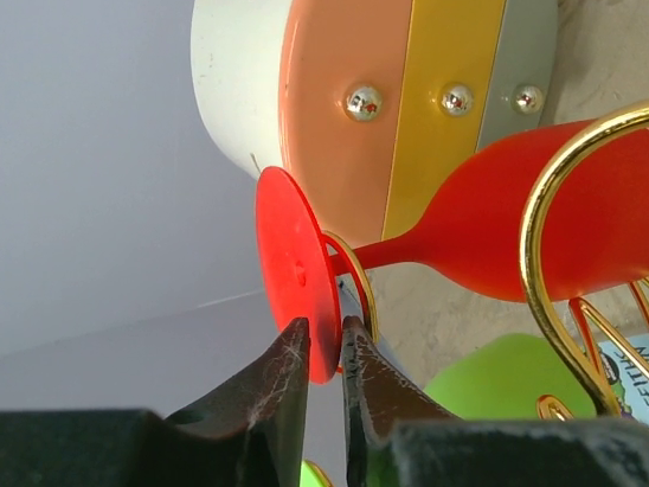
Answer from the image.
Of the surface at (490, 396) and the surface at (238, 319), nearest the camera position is the surface at (490, 396).
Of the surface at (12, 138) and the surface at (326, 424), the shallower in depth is the surface at (12, 138).
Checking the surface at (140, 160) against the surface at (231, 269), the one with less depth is the surface at (140, 160).
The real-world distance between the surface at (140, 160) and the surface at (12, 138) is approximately 112 mm.
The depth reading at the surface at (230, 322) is 699 mm.
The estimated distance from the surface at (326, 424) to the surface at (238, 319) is 206 mm.
